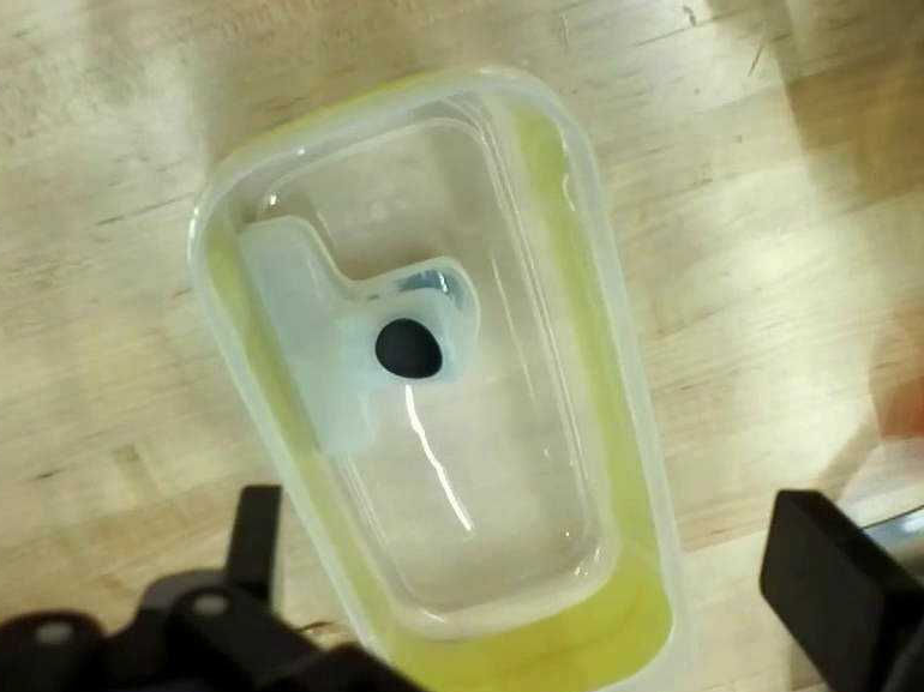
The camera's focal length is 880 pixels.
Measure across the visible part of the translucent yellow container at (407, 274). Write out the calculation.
Real size ≈ 14.3 cm
Opposite edges: (270, 452), (639, 366)
Size in the image = sqrt((639 - 270)^2 + (452 - 366)^2) = 379 px
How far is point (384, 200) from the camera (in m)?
0.294
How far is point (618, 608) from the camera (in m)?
0.378
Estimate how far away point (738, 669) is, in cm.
42.1
